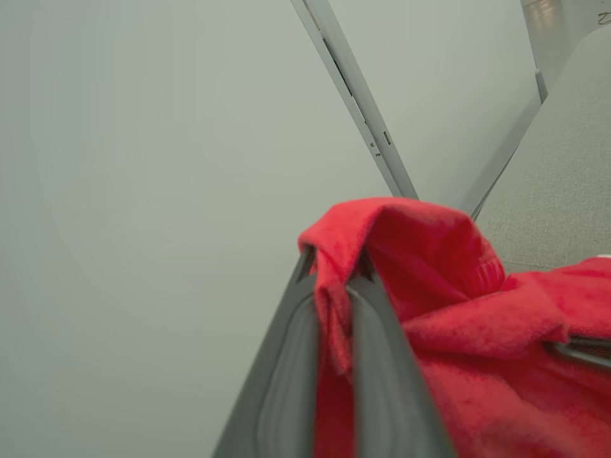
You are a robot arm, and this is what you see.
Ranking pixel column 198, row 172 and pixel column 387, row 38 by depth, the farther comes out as pixel column 387, row 38.
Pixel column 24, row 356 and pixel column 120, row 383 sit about 5.0 inches from each other.
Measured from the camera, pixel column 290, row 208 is 23.8 inches away.
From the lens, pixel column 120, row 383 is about 18.3 inches away.
